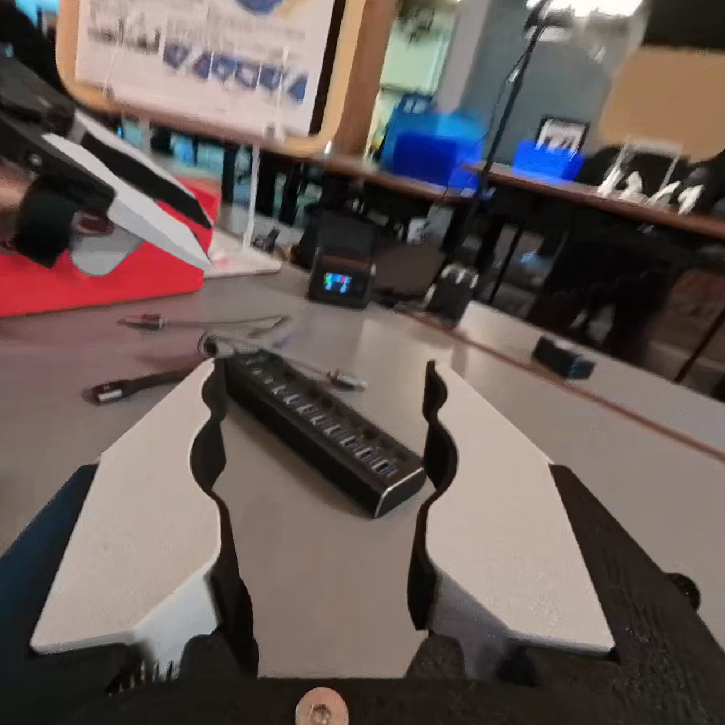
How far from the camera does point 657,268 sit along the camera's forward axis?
1.548m

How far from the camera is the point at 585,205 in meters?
1.625

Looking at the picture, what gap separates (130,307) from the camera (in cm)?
42.7

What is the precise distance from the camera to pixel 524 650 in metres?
0.060

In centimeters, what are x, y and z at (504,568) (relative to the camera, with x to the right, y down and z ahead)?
(2.2, 3.3, 7.0)

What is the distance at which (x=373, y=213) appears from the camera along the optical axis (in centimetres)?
282.4

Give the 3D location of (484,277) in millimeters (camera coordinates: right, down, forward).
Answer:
(544, -372, 2184)

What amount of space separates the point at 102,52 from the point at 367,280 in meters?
0.404

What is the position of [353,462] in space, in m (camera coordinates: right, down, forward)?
(-0.007, 0.061, 0.266)

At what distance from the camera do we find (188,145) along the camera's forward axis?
2.897 metres

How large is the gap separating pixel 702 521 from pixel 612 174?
186.3 centimetres

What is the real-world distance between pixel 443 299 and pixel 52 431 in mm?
477

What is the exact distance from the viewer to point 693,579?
283 mm

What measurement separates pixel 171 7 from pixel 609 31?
149.4cm

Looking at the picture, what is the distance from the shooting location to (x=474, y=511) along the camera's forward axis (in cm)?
8.0

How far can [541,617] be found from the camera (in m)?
0.063
